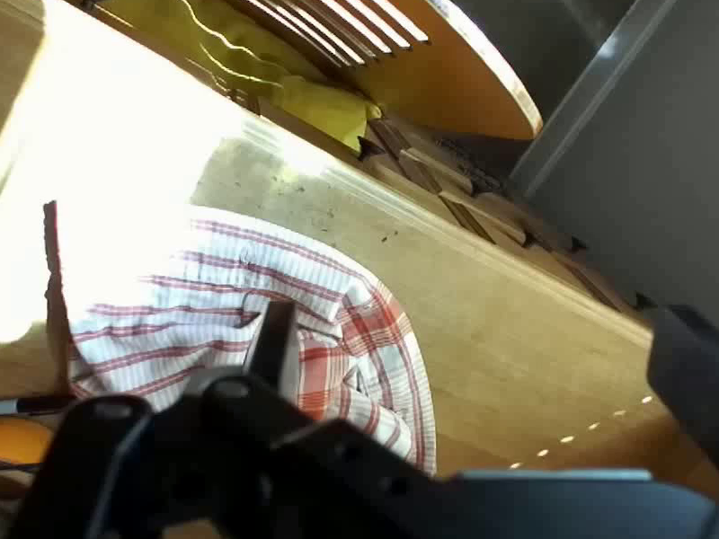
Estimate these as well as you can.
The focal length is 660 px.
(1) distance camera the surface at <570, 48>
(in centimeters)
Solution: Relative to the camera, the surface at <570, 48> sits at a depth of 140.5 cm.
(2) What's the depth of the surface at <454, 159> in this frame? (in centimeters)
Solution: The distance between the lens and the surface at <454, 159> is 111.3 cm.
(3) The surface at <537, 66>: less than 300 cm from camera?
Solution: yes
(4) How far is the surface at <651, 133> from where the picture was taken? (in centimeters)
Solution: The surface at <651, 133> appears at a camera distance of 115.6 cm.
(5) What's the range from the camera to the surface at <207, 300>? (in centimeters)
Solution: In this image, the depth of the surface at <207, 300> is roughly 54.9 cm.
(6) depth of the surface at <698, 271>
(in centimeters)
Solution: From the viewpoint of this photo, the surface at <698, 271> is 95.7 cm away.
